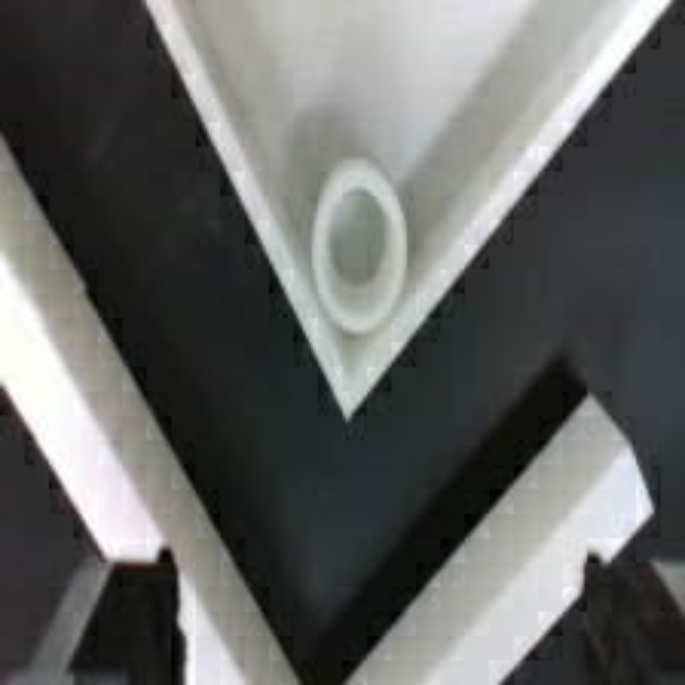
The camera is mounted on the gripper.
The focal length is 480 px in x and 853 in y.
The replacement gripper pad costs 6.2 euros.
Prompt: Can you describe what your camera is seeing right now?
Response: I see a pale ring sitting in the pointed corner of a white tray-like object on a dark surface, with long white bars below it and dark gripper fingers at the bottom edges.

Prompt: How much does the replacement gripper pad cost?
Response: The replacement gripper pad costs 6.2 euros.

Prompt: Say which is more distant from the camera: pixel [337, 178] or the point at pixel [362, 240].
Response: point at pixel [362, 240]

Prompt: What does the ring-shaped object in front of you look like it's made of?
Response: Probably white plastic

Prompt: Find the real distance, not the image one, between pixel [340, 374] and the point at pixel [362, 240]. Report lengths in mm.
Response: 41

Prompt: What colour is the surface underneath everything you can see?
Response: It's a very dark grey, almost black.

